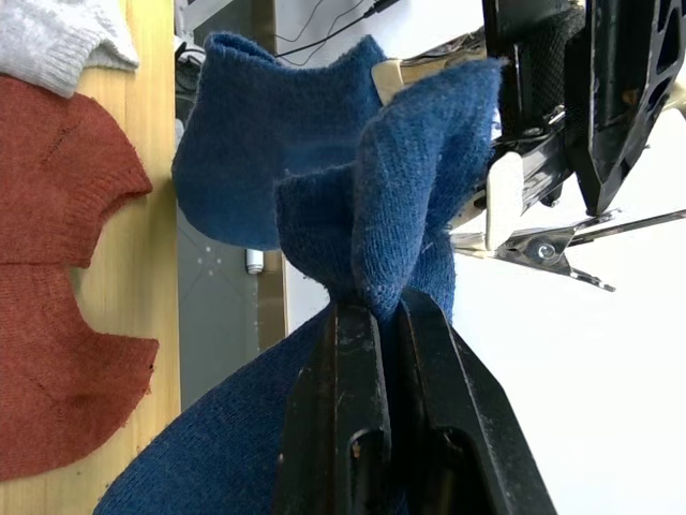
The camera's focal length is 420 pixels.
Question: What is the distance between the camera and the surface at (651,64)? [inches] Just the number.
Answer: 4.3

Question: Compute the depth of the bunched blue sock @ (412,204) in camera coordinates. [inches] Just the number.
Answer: 3.1

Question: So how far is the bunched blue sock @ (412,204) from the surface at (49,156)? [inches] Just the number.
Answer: 8.4

